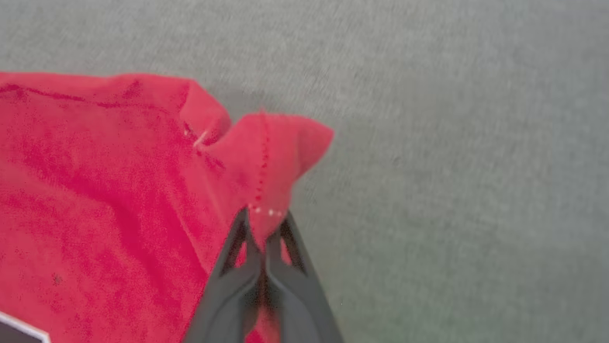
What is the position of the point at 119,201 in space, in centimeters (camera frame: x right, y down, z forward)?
(-9.5, 1.6, 18.8)

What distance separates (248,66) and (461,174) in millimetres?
127

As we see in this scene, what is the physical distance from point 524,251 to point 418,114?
0.262ft

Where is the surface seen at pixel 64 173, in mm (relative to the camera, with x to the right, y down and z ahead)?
(-130, 2, 192)

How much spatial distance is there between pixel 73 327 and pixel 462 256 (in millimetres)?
183

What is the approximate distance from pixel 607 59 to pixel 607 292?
0.409ft

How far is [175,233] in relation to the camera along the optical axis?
0.182 m

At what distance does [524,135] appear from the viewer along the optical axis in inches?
8.10

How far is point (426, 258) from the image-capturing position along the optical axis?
18.6 centimetres

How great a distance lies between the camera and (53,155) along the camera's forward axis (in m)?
0.194

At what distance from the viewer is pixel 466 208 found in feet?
0.635

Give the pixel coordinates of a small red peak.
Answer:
(271, 157)

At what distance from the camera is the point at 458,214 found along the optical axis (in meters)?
0.193

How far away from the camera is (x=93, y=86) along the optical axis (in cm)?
20.0

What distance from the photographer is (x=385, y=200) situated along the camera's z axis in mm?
194
